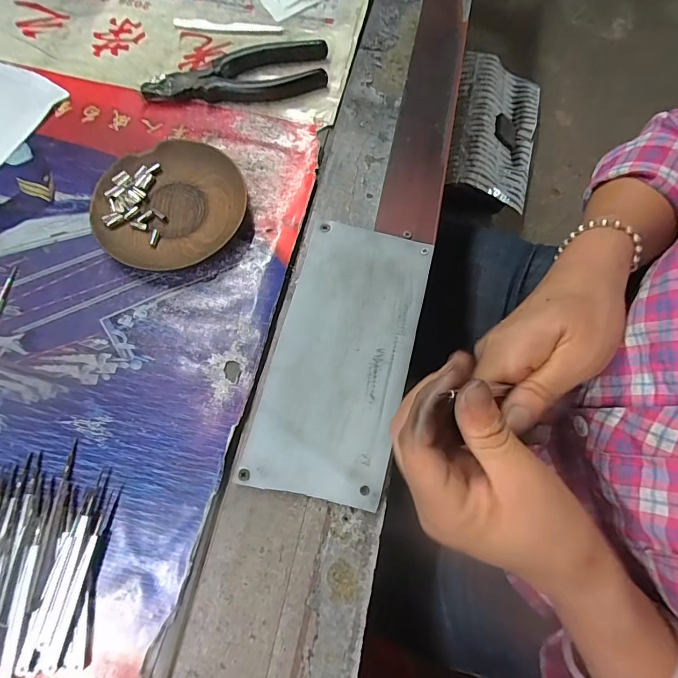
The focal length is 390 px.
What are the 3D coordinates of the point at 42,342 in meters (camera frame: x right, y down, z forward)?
(-0.212, 0.002, 0.282)

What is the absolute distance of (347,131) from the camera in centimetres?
34.9

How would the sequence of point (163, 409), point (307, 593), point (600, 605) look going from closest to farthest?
point (600, 605)
point (307, 593)
point (163, 409)

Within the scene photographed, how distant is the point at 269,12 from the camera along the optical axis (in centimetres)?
39.0

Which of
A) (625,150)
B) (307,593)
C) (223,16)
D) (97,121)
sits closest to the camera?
(307,593)

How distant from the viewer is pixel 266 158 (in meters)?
0.34

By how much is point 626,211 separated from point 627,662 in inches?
10.89

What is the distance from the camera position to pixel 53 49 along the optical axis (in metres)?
0.36

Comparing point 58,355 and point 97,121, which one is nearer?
point 58,355

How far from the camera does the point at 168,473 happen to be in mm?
258

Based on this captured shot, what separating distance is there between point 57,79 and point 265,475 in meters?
0.39

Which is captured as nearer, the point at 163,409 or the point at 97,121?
the point at 163,409

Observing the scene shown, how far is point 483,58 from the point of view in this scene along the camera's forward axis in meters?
1.05

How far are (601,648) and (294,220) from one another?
1.064 ft

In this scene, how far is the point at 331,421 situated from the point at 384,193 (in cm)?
19.3

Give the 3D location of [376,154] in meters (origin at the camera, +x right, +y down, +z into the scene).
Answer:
(0.032, -0.160, 0.342)

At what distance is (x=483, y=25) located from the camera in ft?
3.96

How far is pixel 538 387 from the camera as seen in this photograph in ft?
0.70

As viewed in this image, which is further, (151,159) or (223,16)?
(223,16)

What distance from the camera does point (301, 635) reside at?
232 mm

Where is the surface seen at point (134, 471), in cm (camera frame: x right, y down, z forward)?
(-13.4, 8.7, 25.8)

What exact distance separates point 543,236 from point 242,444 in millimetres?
1066

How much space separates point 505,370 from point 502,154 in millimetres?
1006
